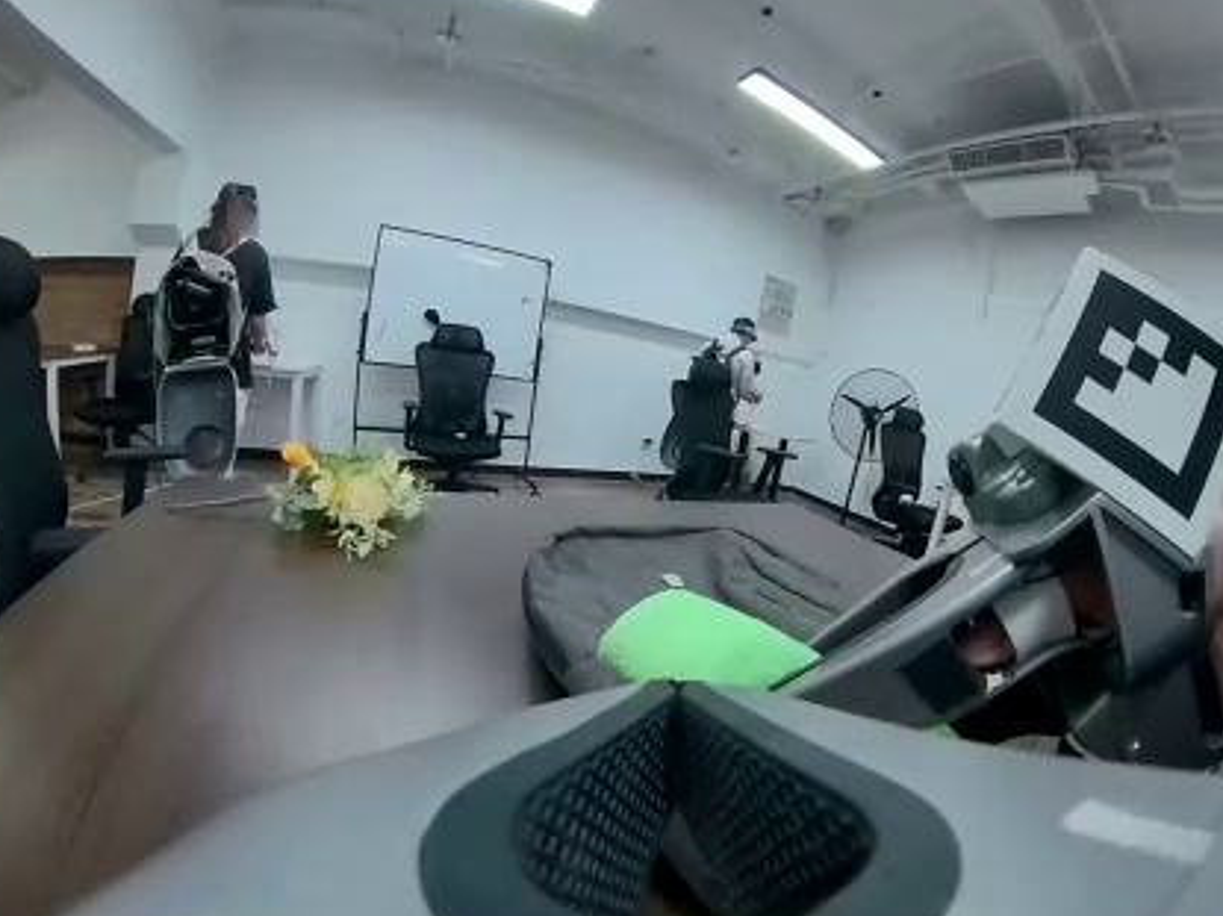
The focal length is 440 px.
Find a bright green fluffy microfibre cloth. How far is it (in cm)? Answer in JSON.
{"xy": [673, 637], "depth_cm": 16.3}
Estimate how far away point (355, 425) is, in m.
2.635
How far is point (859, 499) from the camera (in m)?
4.002
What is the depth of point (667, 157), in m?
3.317
